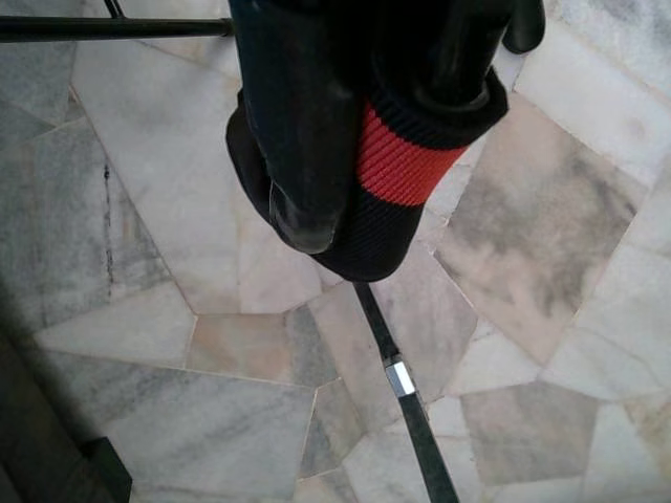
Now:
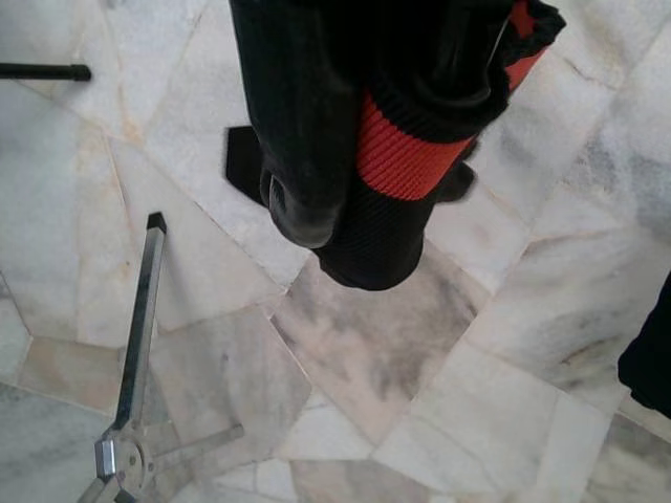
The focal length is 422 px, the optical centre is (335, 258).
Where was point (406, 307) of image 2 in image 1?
[565, 218]
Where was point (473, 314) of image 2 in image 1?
[632, 213]
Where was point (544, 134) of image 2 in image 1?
out of view
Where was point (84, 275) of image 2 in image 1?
[243, 242]
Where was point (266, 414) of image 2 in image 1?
[435, 353]
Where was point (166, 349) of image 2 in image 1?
[331, 304]
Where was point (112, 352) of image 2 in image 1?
[277, 318]
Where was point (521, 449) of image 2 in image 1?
out of view
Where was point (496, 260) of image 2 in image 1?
[653, 152]
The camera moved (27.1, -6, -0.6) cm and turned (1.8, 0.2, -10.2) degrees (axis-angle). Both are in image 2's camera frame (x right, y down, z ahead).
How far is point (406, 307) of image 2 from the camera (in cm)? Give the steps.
Same point in image 1: (565, 218)
Lens distortion: small
With the camera's turn undone = (565, 218) rotated by (-1.8, -0.2, 10.2) degrees = (565, 272)
Disparity in x = 565 - 406 = 159 px
Pixels from centre = 565 - 335 = 230 px
Depth = (focal length * move right - pixels from centre * move ahead) / disparity = (422 * 27.1 - 230 * (-0.6)) / 159 = (11436.2 - (-138)) / 159 = 11574.2 / 159 = 72.8 cm
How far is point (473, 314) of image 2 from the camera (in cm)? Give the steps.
Same point in image 1: (632, 213)
Lens distortion: small
With the camera's turn undone = (632, 213) rotated by (-1.8, -0.2, 10.2) degrees = (632, 279)
Disparity in x = 632 - 473 = 159 px
Pixels from centre = 632 - 335 = 297 px
Depth = (focal length * move right - pixels from centre * move ahead) / disparity = (422 * 27.1 - 297 * (-0.6)) / 159 = (11436.2 - (-178.2)) / 159 = 11614.4 / 159 = 73.0 cm
